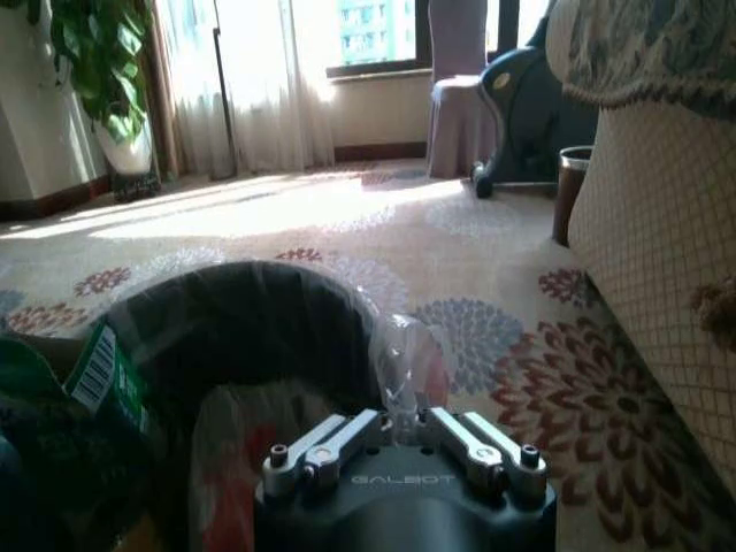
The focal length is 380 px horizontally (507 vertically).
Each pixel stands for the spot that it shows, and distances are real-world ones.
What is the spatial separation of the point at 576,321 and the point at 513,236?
0.556 m

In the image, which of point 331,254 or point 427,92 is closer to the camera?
point 331,254

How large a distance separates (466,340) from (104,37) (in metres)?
2.585

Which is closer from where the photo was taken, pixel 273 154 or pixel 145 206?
pixel 145 206

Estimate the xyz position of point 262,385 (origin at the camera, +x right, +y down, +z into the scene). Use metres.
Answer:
(-0.075, 0.054, 0.260)

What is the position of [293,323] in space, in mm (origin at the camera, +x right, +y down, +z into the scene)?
(-50, 20, 245)

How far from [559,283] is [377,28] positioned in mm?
2323

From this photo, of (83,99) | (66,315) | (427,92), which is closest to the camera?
(66,315)

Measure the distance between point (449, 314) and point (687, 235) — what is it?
1.905 feet

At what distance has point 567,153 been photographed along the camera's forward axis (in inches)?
56.06

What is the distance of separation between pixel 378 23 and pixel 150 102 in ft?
6.096

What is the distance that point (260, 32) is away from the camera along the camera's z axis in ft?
9.165

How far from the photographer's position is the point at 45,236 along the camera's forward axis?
2.148 meters

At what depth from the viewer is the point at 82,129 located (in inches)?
109.72

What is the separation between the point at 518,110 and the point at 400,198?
2.331 ft

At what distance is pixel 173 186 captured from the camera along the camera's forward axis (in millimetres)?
2918

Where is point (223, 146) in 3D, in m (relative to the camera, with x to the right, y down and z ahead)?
(-1.227, -0.858, 3.127)

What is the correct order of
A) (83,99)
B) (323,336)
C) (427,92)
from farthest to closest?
(427,92)
(83,99)
(323,336)

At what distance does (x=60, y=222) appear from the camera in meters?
2.361

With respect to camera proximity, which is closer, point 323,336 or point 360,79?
point 323,336

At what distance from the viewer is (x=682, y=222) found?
693mm

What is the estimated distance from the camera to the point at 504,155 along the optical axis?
6.719 ft

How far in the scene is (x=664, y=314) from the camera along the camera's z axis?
2.348 ft
